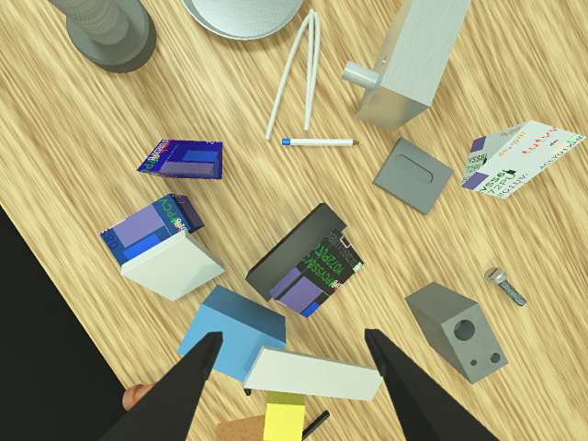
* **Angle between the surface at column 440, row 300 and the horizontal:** 90 degrees
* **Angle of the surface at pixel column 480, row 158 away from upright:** 0 degrees
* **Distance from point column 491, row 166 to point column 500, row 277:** 14.0 cm
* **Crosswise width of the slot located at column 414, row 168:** 1.5 cm
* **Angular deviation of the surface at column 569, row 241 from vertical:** 90 degrees
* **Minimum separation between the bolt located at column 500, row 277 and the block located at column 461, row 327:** 6.0 cm
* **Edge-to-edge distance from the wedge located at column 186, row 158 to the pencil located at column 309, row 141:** 7.4 cm
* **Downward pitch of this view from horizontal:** 86 degrees
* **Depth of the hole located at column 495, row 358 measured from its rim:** 0.8 cm
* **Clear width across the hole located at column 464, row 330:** 2.3 cm
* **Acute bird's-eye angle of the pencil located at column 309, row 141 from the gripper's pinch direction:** 1 degree
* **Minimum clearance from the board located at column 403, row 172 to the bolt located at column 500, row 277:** 11.8 cm
